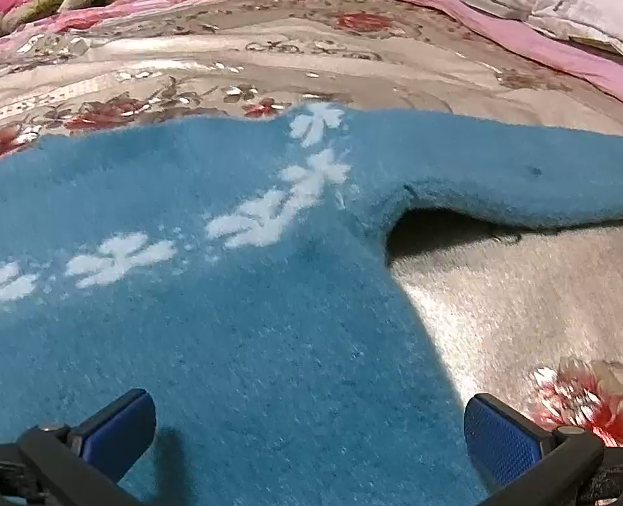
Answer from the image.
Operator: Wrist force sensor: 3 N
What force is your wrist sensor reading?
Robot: 3 N
Operator: Which one is closer up, the surface at (319,36) or the surface at (547,355)?
Robot: That would be the surface at (547,355).
Operator: Depth estimate for the surface at (582,241), please. [centimeters]
Robot: 25.0 cm.
Operator: How far off is the floral bedspread near (557,299) from whoever took this picture? [centimeters]
Robot: 21.7 cm from the camera.
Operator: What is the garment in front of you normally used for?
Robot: It is normally worn on the upper body to keep warm.
Operator: Quick one: depth of the small blue sweater near (187,324)? [centimeters]
Robot: Close to 18.8 cm.
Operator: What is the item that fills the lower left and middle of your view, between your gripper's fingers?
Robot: It is a fuzzy blue sweater with a white pattern.
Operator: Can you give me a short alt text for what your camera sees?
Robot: A robot gripper over a fuzzy blue sweater with white motifs, spread on a beige floral cloth.
